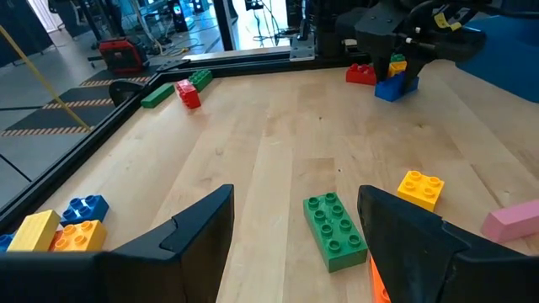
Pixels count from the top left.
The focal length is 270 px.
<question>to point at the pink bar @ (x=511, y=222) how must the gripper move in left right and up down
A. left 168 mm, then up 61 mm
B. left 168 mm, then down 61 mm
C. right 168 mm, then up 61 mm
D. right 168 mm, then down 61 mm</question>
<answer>D</answer>
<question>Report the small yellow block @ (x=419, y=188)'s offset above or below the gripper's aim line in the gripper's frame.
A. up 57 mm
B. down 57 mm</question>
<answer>B</answer>
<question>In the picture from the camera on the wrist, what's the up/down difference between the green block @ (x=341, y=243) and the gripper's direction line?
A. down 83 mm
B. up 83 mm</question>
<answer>A</answer>
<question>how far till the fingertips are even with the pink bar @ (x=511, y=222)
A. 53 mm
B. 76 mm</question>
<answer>B</answer>
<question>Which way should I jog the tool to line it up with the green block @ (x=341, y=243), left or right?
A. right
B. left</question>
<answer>A</answer>
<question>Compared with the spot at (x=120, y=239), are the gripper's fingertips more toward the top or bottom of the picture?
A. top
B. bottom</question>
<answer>A</answer>
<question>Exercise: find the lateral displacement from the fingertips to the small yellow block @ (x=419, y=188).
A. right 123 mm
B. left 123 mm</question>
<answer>A</answer>
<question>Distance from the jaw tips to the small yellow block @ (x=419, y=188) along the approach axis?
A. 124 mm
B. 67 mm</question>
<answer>A</answer>
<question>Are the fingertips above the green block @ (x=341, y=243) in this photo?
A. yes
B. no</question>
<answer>A</answer>
